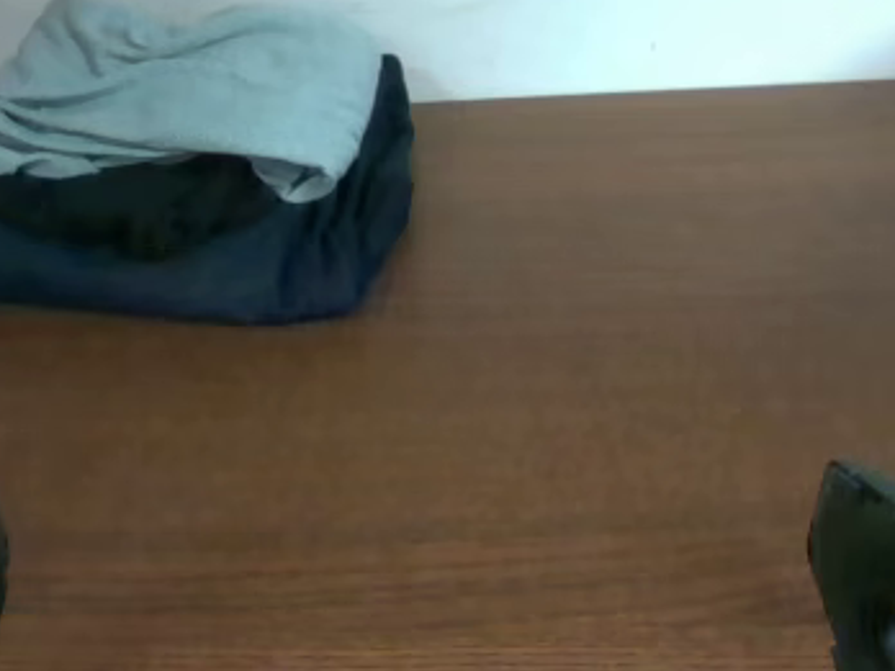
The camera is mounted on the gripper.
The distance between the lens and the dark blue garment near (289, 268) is 40 centimeters.
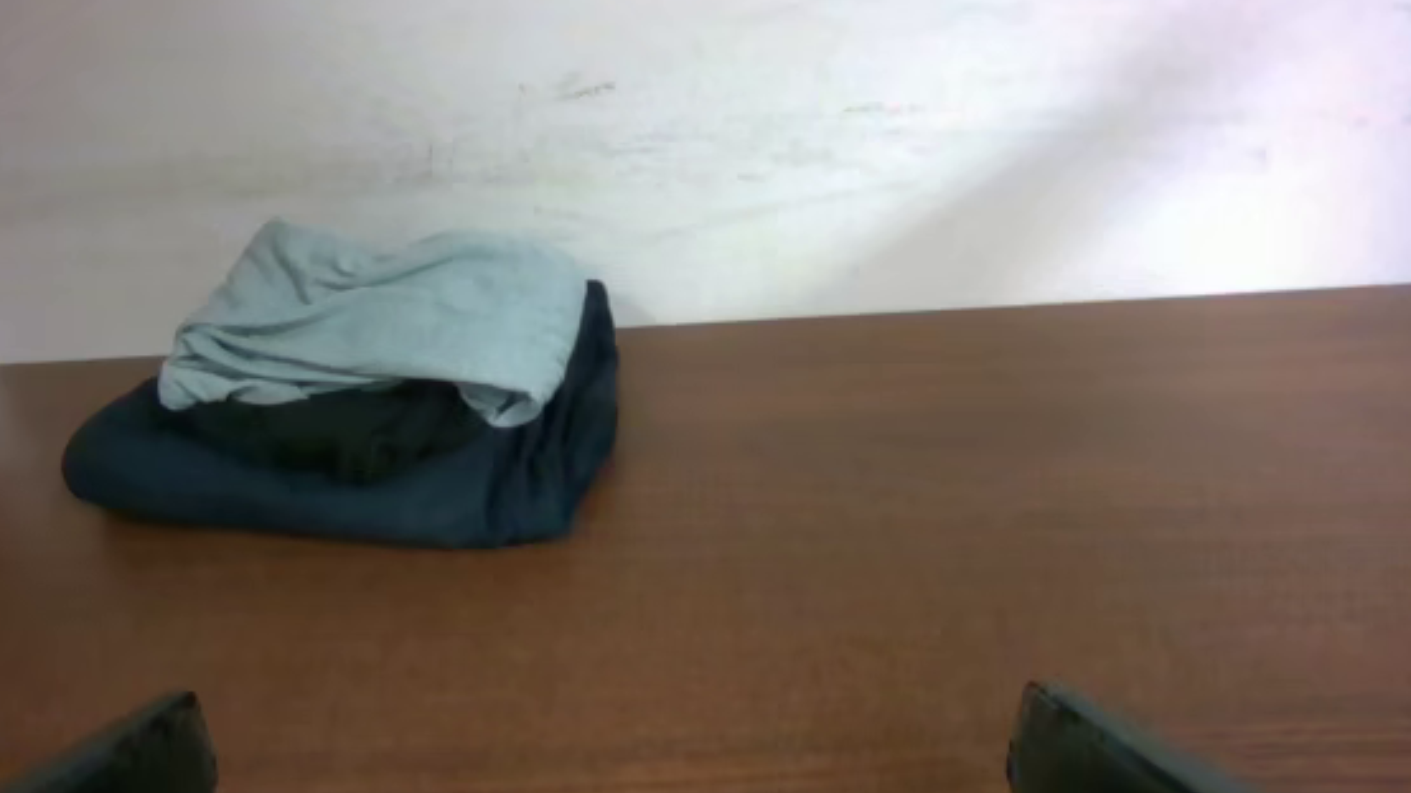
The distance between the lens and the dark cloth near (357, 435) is 41 centimeters.
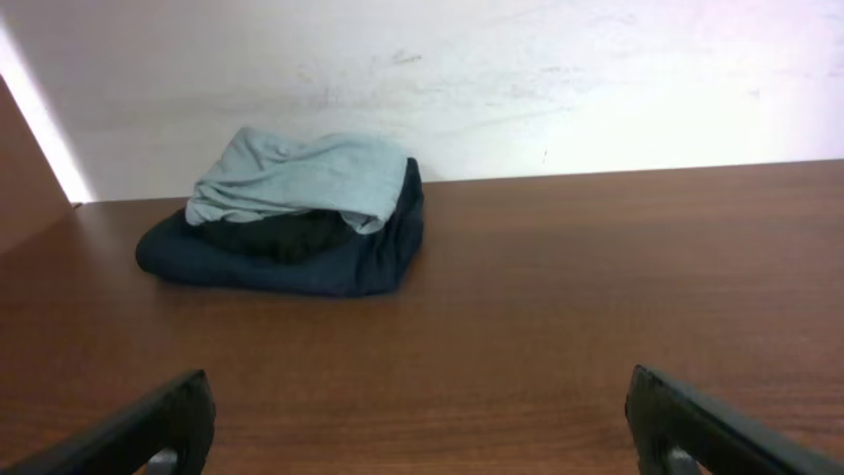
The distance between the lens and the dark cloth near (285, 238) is 41 centimeters.
